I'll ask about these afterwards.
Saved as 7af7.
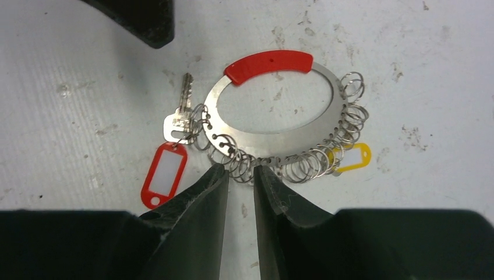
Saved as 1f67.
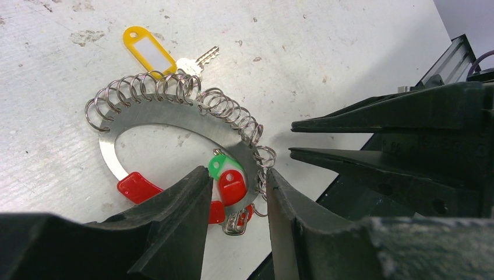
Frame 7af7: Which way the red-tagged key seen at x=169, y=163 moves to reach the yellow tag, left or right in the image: right.
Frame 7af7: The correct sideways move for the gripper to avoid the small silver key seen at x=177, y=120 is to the right.
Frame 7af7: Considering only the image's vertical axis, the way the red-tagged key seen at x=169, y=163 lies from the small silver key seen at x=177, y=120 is down.
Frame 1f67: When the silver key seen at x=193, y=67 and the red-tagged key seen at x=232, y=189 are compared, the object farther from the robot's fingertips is the silver key.
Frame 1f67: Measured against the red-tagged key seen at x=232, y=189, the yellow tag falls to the left in the image.
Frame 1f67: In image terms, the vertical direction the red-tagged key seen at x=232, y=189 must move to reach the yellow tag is up.
